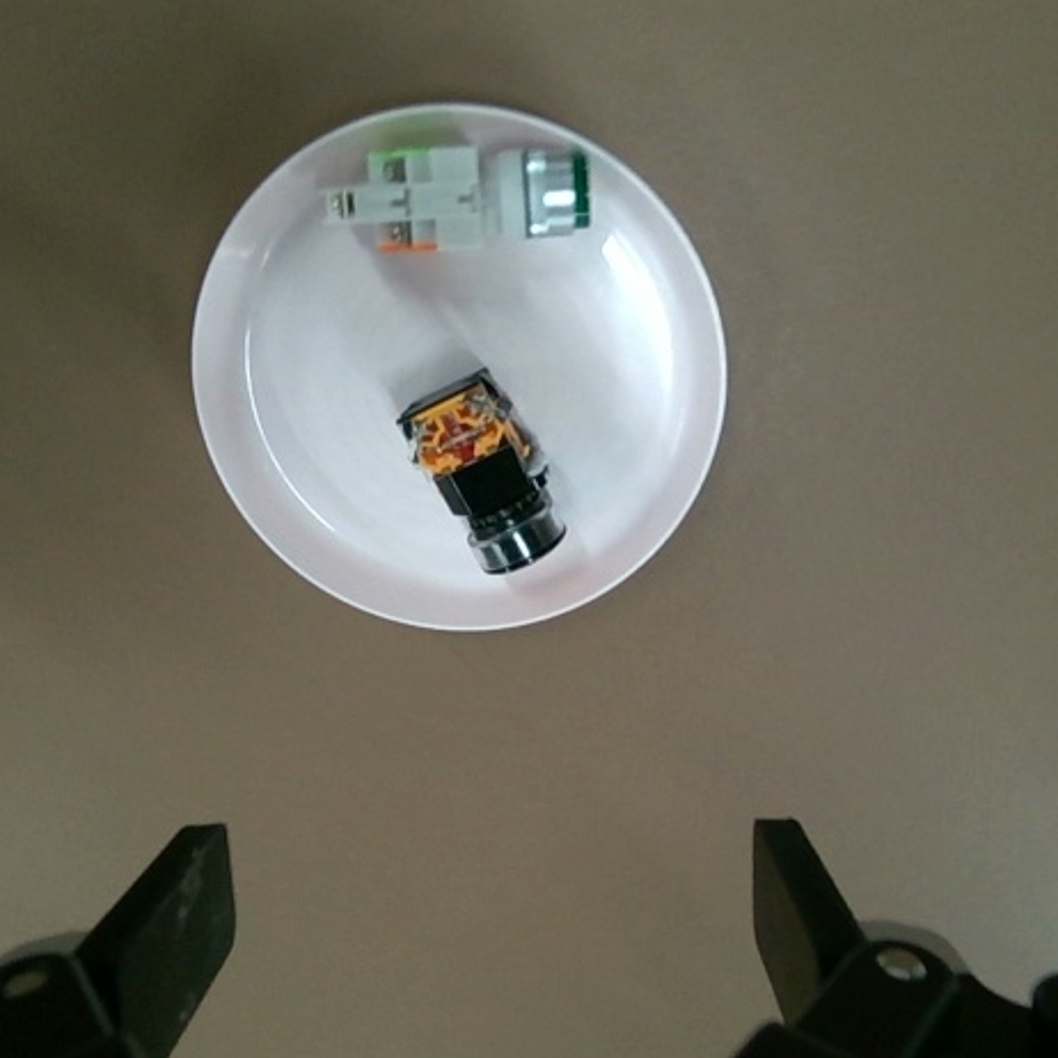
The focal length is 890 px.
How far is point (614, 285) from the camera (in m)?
0.308
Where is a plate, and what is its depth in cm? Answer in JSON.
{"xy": [324, 333], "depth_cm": 31.4}
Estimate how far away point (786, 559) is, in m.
0.350
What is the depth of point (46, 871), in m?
0.403
